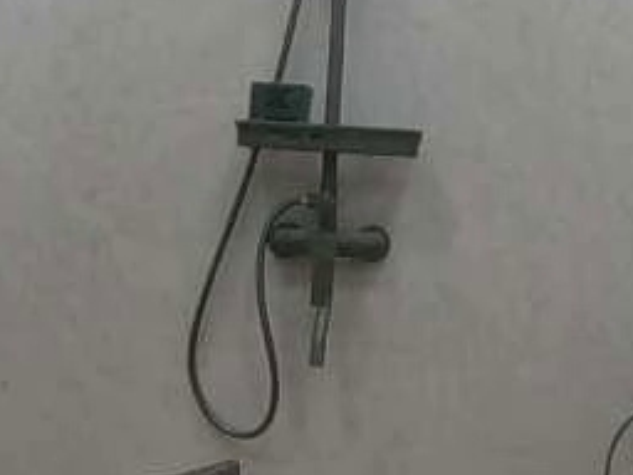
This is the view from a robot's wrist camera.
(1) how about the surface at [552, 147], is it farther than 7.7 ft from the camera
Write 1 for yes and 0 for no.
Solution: 0
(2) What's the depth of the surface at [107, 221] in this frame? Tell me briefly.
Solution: That's 5.3 ft.
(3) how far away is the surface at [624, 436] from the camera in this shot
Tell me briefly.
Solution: Looks like 5.1 ft.
